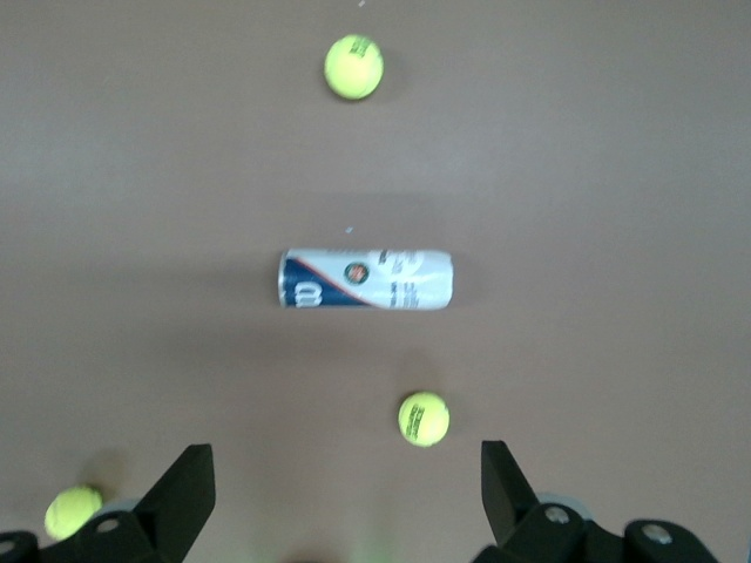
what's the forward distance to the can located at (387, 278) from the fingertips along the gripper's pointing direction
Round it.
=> around 39 centimetres
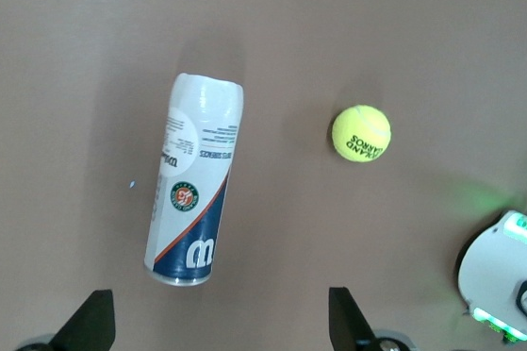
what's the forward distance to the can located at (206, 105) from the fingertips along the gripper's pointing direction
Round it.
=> around 19 centimetres
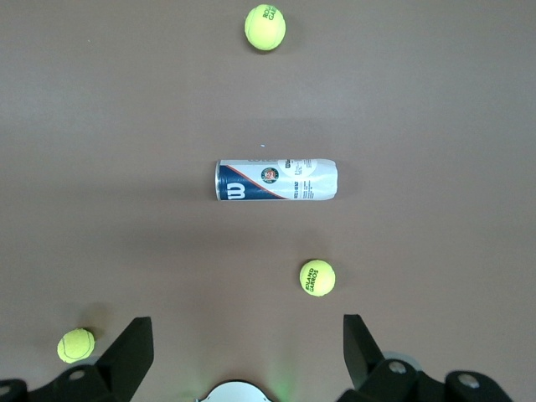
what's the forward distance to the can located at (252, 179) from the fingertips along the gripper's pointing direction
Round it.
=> around 40 centimetres
